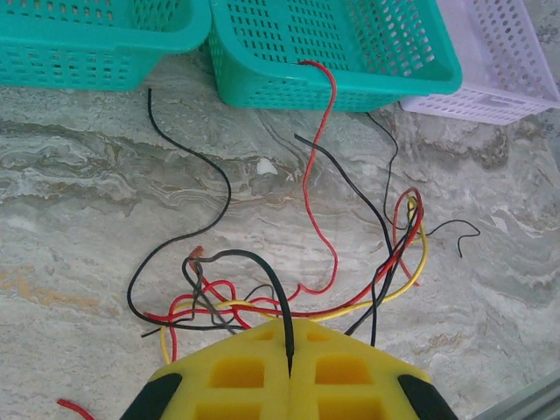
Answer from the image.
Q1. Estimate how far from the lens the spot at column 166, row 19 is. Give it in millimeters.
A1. That's 252 millimetres.

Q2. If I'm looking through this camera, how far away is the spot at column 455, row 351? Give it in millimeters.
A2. Close to 380 millimetres.

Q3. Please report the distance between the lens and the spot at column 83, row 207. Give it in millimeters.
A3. 256 millimetres, roughly.

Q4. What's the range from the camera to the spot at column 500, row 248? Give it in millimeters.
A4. 469 millimetres from the camera.

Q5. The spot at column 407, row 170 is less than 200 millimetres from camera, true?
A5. No.

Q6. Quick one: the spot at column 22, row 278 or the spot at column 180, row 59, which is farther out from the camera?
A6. The spot at column 180, row 59 is farther.

